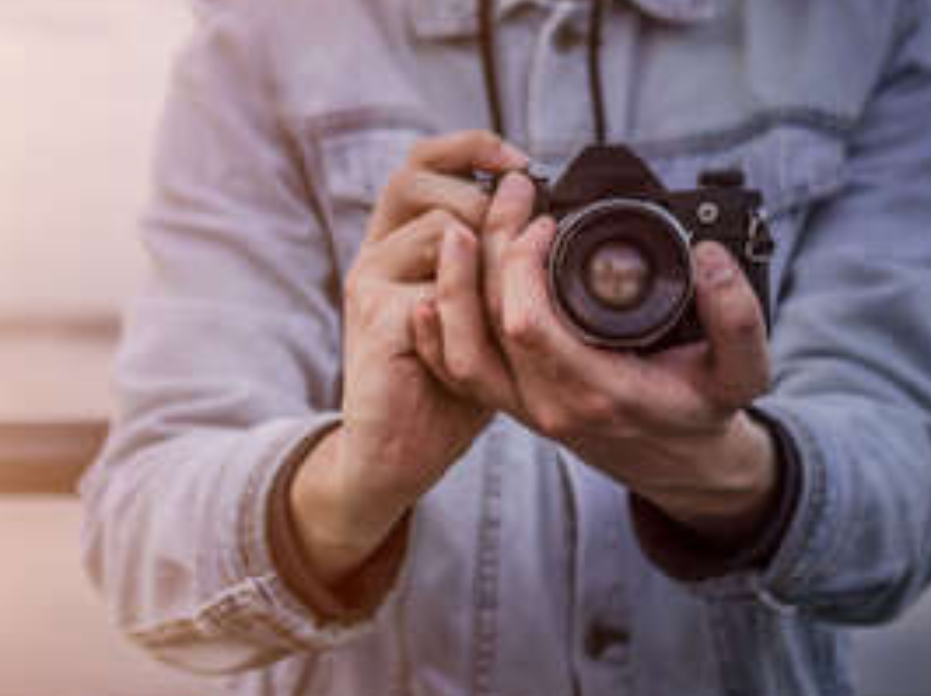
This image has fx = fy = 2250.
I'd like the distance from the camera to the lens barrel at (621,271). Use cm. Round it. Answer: 97 cm
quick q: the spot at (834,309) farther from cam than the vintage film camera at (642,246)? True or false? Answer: True
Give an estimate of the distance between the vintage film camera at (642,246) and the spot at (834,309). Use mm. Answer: 221 mm
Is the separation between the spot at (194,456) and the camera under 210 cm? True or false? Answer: True
